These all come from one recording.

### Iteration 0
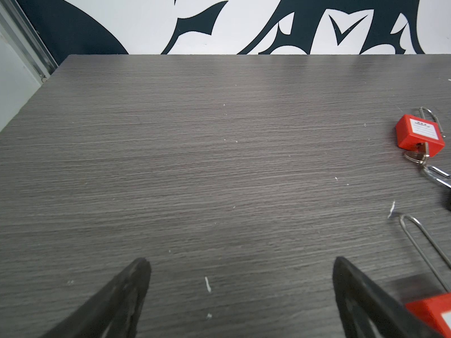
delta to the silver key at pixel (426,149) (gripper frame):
right by 221 mm, up by 0 mm, forward by 137 mm

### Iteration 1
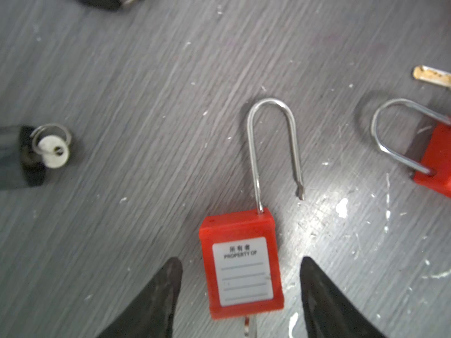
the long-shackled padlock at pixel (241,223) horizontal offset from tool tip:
right by 3 mm
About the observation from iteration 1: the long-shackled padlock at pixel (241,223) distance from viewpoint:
97 mm
